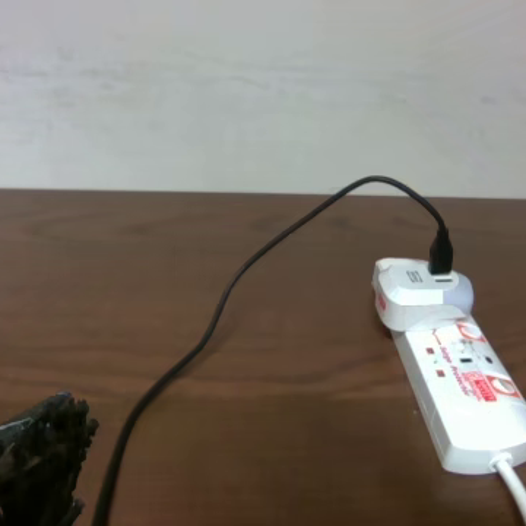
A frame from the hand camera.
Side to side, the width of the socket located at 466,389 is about 7 cm.
